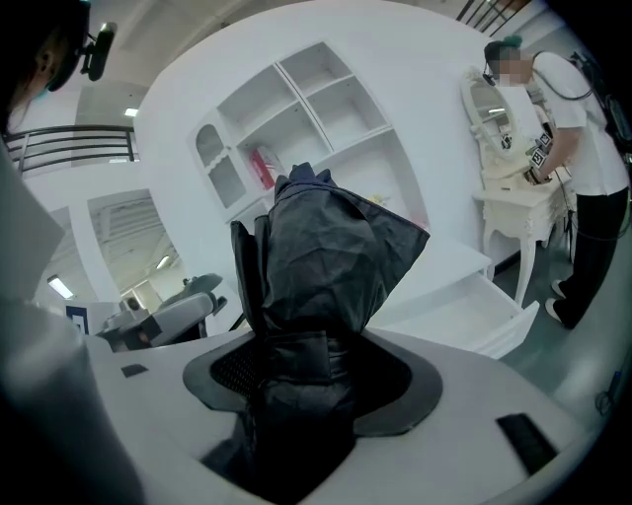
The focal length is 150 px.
Input: Checking: how far is the umbrella near (323, 259) from my camera right now in centimetres?
Output: ~8.5 cm.
Input: Which one is more in the foreground, the spot at (252, 210) or the spot at (366, 140)?
Output: The spot at (366, 140).
Input: Tell me which of the spot at (450, 252) and the spot at (259, 180) sits nearer to the lens.
Output: The spot at (450, 252).
Input: Can you tell how far the spot at (286, 259) is from the camera in centimetres?
Output: ~8.8 cm.
Input: Estimate how far from the lens the spot at (418, 266) is. Measure in centimetres.
Output: ~49.3 cm.
